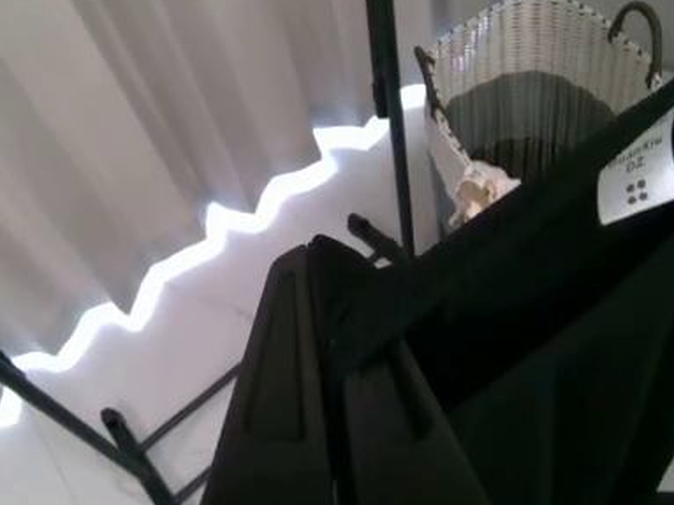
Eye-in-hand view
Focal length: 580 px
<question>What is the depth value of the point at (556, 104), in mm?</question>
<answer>Around 1215 mm.</answer>
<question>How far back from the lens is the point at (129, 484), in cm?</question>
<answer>Approximately 109 cm.</answer>
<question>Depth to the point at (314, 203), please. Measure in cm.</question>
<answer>That's 148 cm.</answer>
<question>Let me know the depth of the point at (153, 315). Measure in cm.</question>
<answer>Looks like 133 cm.</answer>
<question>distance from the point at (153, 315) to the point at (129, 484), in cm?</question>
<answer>That's roughly 40 cm.</answer>
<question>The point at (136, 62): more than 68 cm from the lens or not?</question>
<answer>Yes</answer>
